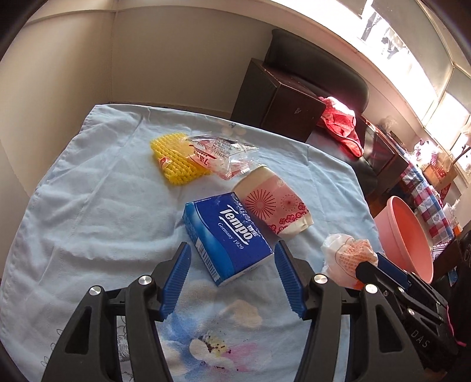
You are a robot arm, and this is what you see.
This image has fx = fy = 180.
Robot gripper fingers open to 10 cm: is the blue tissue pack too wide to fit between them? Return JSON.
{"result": false}
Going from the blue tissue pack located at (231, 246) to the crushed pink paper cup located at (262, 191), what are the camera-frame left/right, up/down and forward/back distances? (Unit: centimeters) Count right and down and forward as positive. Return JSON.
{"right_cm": 3.1, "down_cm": -4.5, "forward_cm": 4.6}
